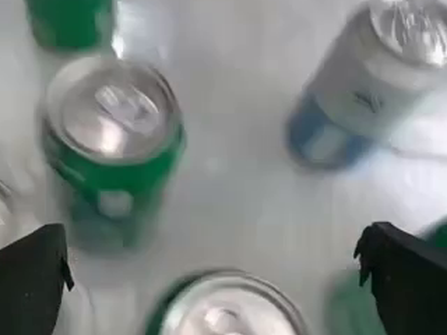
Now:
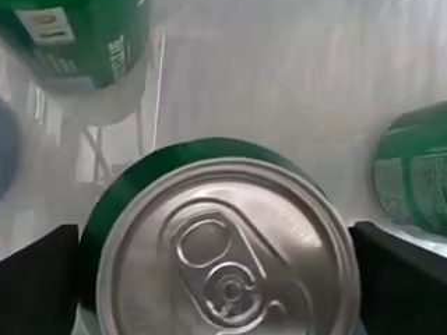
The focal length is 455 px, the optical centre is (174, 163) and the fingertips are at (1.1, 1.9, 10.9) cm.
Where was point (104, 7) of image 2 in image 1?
[144, 195]
